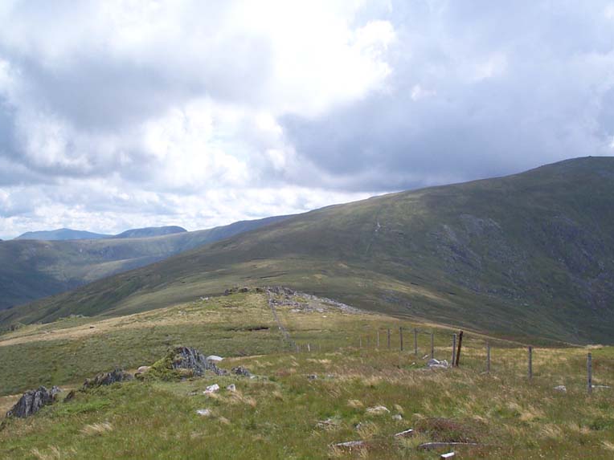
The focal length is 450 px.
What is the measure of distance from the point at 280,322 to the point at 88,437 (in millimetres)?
54866

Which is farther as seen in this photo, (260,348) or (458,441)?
(260,348)

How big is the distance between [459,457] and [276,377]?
46.6 ft

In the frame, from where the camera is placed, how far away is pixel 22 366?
5485 centimetres

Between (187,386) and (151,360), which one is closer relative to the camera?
(187,386)

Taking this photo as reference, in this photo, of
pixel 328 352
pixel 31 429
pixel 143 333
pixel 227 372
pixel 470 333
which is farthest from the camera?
pixel 470 333

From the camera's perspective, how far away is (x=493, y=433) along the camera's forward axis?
13.7 meters

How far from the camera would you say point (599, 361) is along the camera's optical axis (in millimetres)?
32324

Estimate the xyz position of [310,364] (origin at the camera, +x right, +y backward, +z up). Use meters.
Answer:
(0.23, -30.59, -9.29)

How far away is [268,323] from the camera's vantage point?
69.7 meters

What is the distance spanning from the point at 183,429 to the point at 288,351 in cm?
3443

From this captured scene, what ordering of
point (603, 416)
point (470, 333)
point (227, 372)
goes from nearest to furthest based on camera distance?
point (603, 416), point (227, 372), point (470, 333)

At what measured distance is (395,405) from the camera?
1700cm

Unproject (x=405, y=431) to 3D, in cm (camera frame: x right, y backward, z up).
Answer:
(309, -1406, -637)

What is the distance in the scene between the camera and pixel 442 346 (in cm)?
5006

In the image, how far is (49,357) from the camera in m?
57.0

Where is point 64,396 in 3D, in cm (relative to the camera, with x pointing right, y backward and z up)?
(-1430, -2588, -987)

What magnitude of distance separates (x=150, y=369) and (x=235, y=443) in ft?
47.0

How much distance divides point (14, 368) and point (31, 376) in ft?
19.6

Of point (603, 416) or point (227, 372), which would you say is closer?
point (603, 416)

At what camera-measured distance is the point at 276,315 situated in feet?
252

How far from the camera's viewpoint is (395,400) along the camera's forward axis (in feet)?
57.5

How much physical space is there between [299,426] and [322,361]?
15.4 metres
